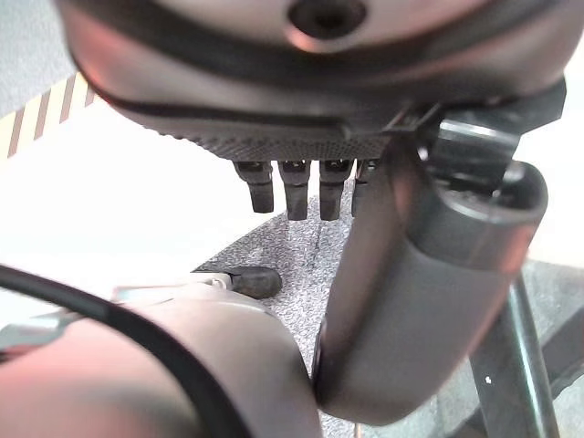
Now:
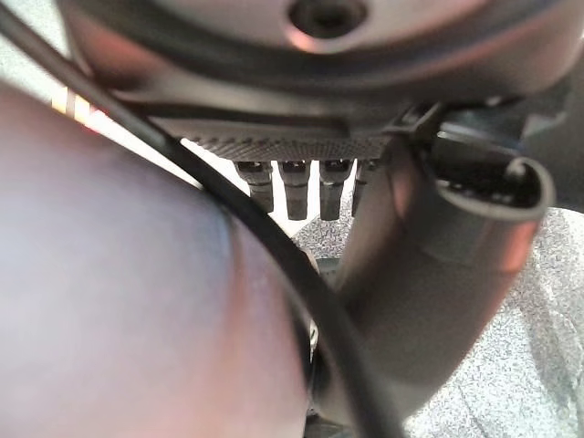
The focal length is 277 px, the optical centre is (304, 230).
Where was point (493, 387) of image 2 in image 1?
hidden
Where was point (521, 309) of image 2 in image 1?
hidden
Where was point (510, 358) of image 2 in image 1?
hidden
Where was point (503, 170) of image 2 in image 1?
on the gripper
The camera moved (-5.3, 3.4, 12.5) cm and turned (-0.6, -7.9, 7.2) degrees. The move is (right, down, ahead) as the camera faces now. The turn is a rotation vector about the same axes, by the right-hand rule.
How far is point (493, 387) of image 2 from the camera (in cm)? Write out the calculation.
In image 1: hidden, so can't triangulate
Depth by eye ≈ 47.2 cm
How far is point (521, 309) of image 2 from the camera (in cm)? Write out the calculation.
In image 1: hidden, so can't triangulate
Depth by eye ≈ 49.4 cm
